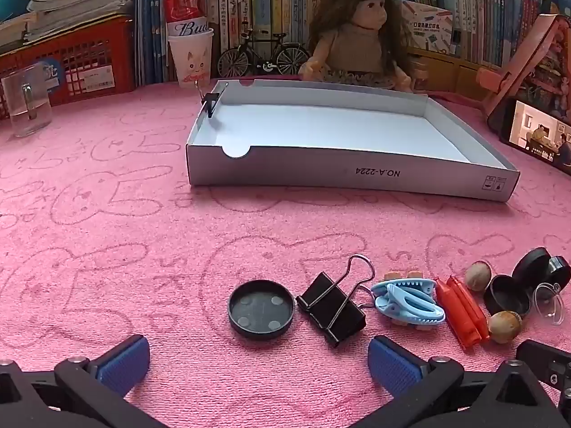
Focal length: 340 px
- the round black plastic lid real width: 0.034 m
- farther from camera (the shallow white cardboard box vs the round black plastic lid): the shallow white cardboard box
- the large black metal binder clip depth from viewpoint: 0.166 m
